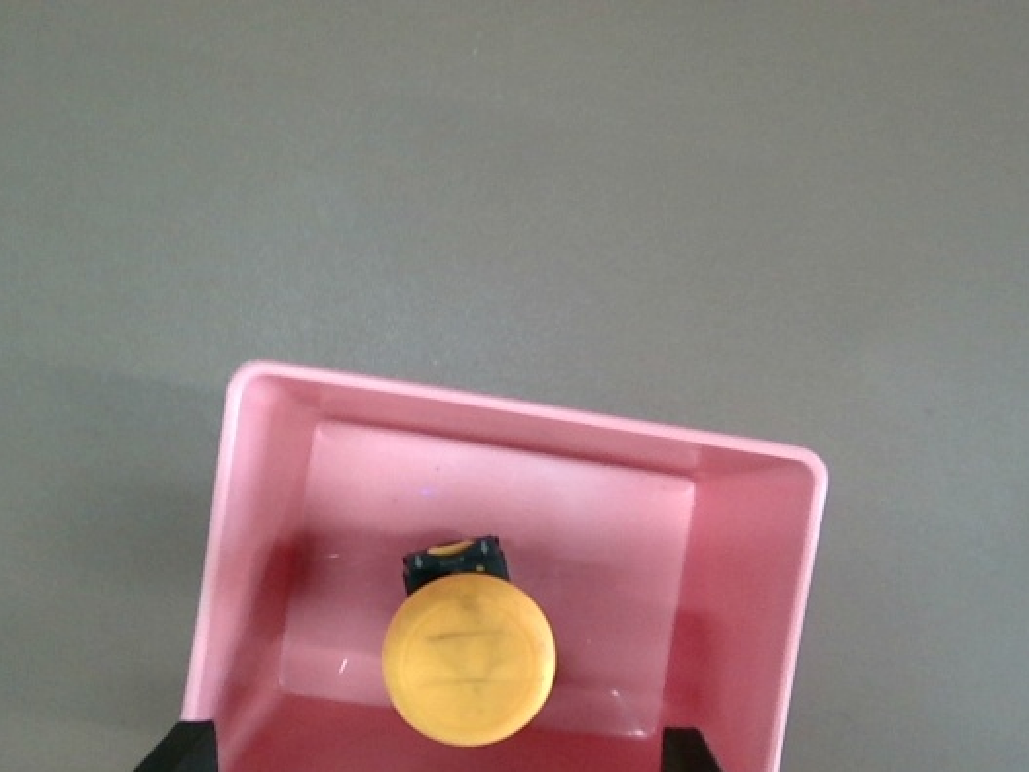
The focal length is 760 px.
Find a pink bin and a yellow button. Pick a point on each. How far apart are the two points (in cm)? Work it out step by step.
Pink bin: pixel (258, 585), depth ≈ 20.3 cm
Yellow button: pixel (468, 665), depth ≈ 16.6 cm
Gap across the image ≈ 5.9 cm
Depth gap = 20.3 − 16.6 = 3.7 cm
Straight-line distance = √(gap across the image² + depth gap²) = √(5.9² + 3.7²) = 7.0 cm
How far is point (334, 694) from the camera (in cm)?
24.4
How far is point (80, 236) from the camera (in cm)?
23.4
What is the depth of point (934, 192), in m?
0.25
